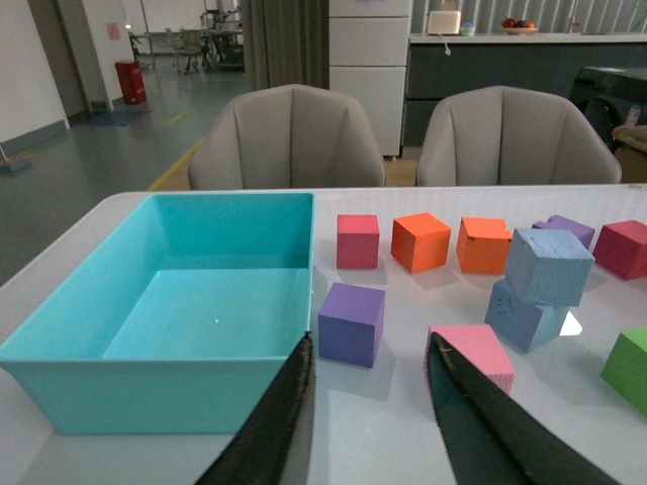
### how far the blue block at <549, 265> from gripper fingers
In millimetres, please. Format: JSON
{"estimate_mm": 354}

